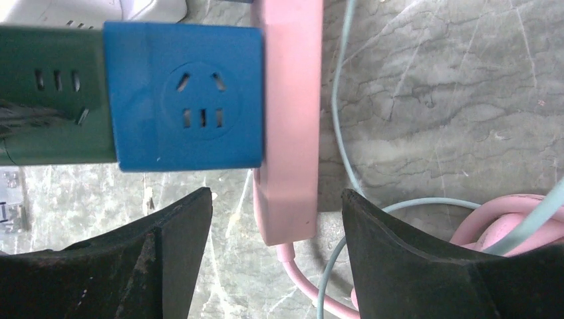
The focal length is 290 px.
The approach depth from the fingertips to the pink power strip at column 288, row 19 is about 0.04 m.
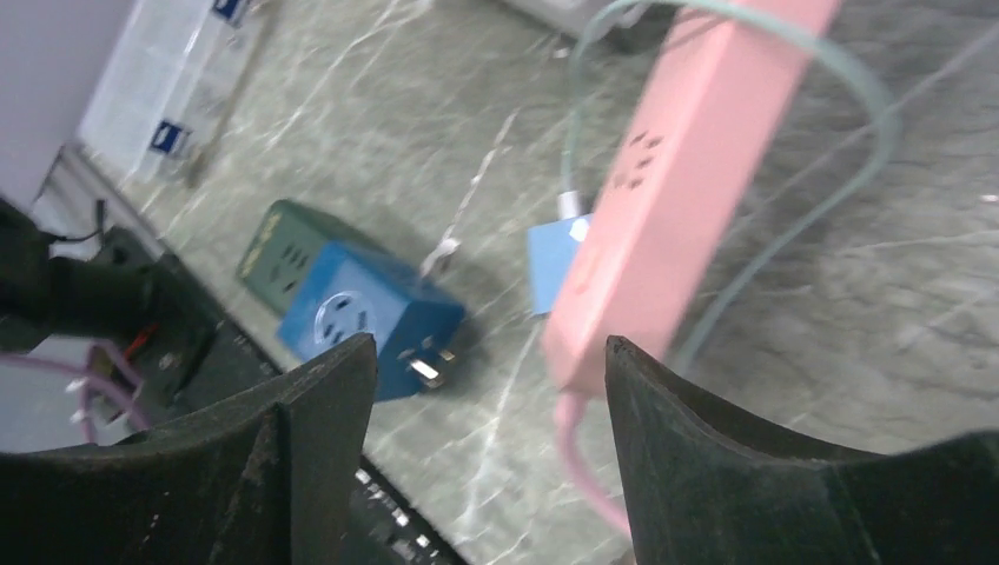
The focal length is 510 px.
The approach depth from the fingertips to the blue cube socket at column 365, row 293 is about 0.07 m.
